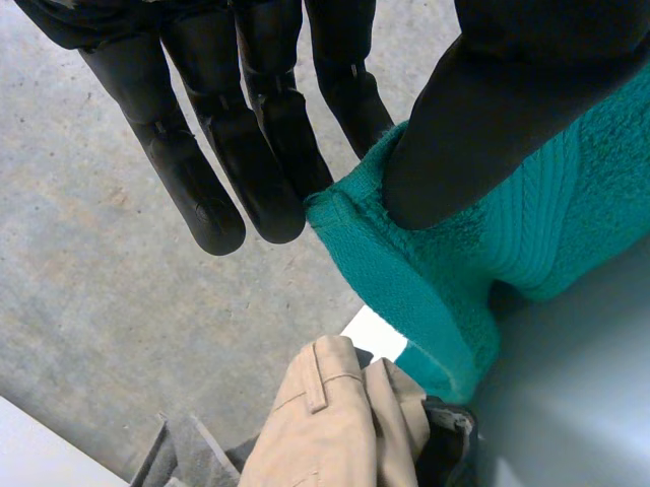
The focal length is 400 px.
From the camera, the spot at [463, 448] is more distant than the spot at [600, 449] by 0.033 m.
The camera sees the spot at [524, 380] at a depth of 0.280 m.
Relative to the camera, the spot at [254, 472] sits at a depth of 0.265 m.
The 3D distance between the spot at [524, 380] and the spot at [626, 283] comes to 0.096 m.
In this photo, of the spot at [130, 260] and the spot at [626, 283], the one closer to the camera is the spot at [626, 283].
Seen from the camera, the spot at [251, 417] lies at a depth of 0.649 m.
